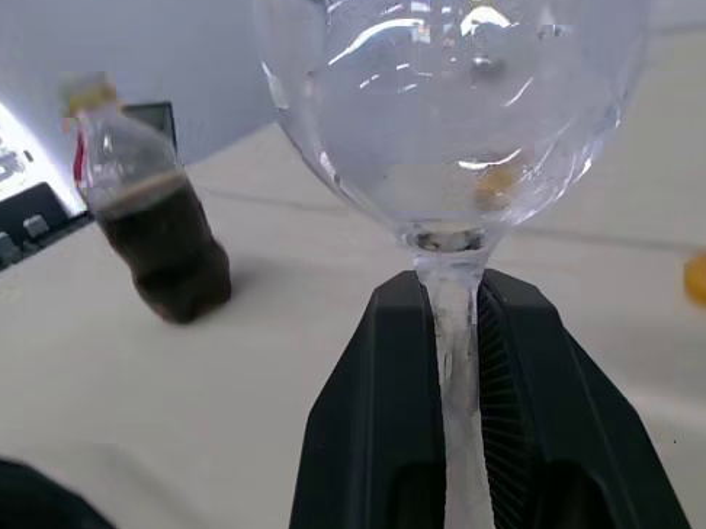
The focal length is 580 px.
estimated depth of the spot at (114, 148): 0.353 m
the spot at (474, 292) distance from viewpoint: 0.089 m
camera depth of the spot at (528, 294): 0.081 m
